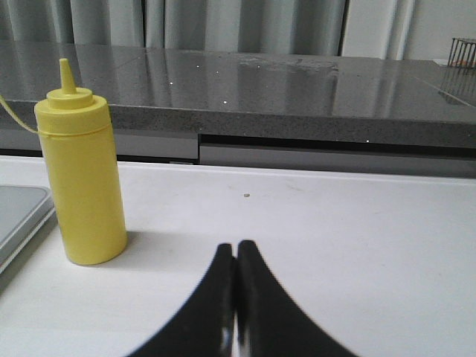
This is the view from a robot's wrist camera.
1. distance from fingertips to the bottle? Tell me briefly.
Distance is 25.4 cm.
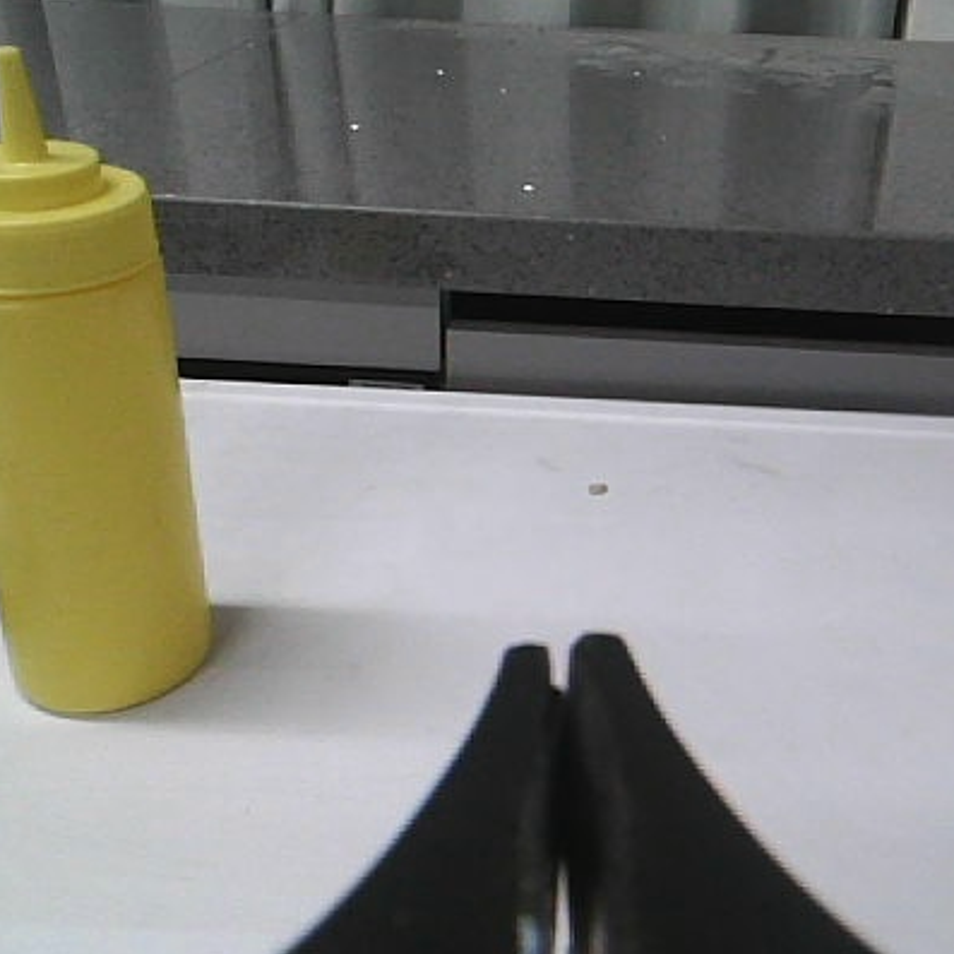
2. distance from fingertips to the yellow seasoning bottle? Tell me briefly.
Distance is 25.3 cm.
